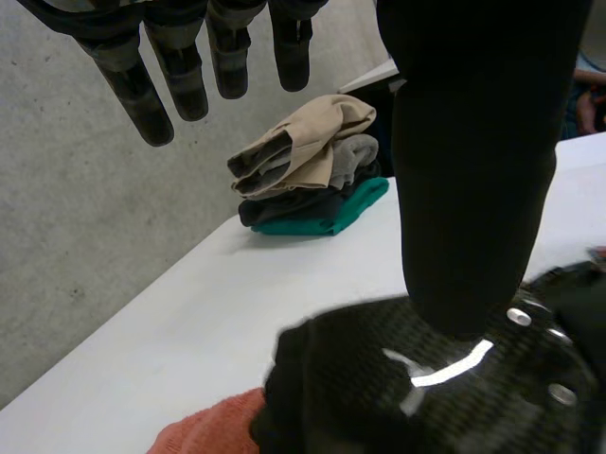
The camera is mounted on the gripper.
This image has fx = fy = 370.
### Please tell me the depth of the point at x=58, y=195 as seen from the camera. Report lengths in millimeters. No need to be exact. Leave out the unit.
632

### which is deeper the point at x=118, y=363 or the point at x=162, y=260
point at x=162, y=260

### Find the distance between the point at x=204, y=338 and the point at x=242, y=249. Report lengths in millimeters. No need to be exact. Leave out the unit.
263

